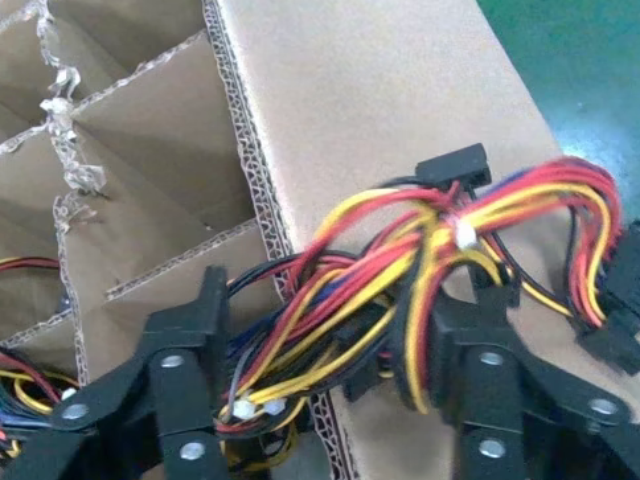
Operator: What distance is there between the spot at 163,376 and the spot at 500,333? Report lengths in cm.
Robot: 7
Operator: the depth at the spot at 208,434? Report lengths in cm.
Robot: 10
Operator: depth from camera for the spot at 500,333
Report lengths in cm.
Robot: 13
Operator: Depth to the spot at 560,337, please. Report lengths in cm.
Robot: 19
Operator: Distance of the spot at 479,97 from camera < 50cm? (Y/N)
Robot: Y
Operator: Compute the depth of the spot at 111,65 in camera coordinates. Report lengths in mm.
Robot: 327
